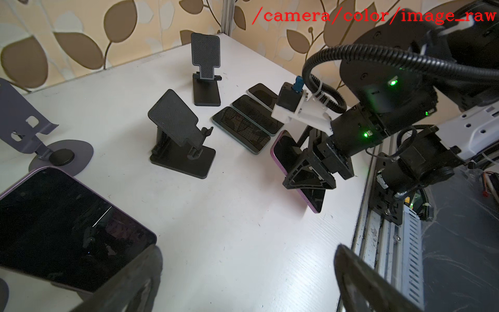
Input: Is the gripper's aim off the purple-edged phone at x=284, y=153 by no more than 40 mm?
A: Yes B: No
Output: B: No
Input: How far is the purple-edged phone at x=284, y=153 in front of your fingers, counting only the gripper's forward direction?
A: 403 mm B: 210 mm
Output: B: 210 mm
